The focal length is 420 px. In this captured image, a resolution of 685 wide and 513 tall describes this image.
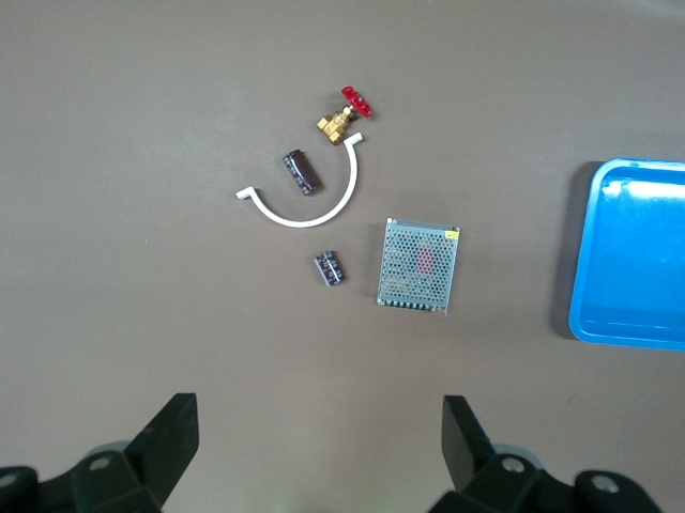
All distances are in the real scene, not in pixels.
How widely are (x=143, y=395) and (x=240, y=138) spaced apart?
0.44 meters

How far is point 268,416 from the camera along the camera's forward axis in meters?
0.67

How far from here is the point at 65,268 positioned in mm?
649

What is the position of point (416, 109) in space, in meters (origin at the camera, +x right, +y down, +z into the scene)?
(0.101, -0.216, 0.590)

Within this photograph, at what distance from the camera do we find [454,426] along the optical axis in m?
0.13

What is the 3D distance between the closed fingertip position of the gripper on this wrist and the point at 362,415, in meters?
0.53

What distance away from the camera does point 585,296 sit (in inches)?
24.29

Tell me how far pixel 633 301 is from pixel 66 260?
87.1 centimetres

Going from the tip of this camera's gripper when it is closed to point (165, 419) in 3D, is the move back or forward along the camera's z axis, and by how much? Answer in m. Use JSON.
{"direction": "back", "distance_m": 0.034}

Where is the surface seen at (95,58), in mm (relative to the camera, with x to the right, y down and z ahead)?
(-364, -296, 598)

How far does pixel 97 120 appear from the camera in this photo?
0.61m

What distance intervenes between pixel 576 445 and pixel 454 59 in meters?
0.62

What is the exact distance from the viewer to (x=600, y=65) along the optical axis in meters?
0.57

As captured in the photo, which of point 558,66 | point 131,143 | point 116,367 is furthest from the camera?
point 116,367

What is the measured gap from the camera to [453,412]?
13.5 cm

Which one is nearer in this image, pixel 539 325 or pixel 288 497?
pixel 539 325

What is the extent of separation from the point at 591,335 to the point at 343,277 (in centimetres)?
37.2

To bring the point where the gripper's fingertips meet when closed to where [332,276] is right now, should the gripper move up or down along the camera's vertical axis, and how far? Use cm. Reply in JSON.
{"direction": "up", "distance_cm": 4.0}

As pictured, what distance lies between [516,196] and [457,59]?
21.1 centimetres

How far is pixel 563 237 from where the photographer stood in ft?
1.99

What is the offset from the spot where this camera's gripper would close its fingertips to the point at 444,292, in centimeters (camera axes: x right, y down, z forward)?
(15.1, -1.8, 42.6)

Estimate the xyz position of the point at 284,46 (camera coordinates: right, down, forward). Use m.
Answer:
(-0.088, -0.305, 0.585)

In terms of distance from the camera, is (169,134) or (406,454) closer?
(169,134)

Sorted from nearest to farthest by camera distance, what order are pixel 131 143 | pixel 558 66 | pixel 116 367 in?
pixel 558 66, pixel 131 143, pixel 116 367

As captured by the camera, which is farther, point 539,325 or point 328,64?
point 539,325

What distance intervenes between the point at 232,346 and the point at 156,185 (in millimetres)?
274

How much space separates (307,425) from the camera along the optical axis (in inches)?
26.42
